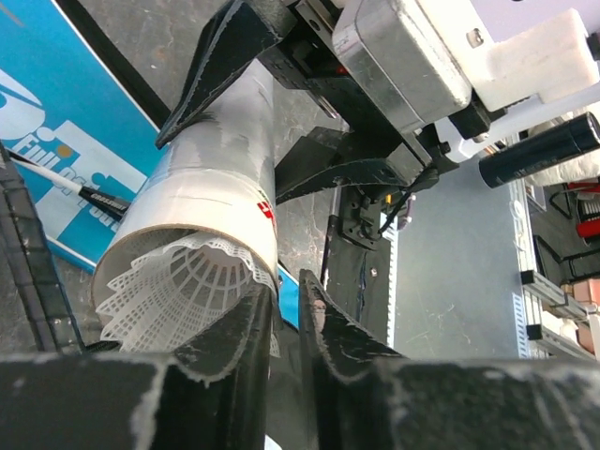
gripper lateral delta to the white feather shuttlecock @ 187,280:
Left by 4 centimeters
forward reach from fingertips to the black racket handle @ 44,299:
5 centimeters
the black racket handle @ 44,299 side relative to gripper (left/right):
Left
